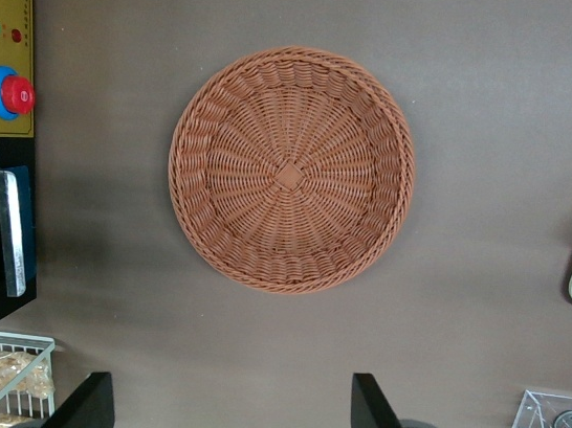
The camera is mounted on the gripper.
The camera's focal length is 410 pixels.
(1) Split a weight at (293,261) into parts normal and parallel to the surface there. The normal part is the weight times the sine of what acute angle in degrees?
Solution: 43 degrees.
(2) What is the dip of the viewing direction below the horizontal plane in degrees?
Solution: 78 degrees.
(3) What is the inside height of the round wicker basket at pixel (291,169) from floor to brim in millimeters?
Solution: 44 mm.
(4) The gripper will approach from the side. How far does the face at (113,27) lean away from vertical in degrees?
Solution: 90 degrees.
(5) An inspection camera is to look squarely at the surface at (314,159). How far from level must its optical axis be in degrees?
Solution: 89 degrees.
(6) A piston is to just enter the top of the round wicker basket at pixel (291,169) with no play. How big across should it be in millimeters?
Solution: 275 mm.
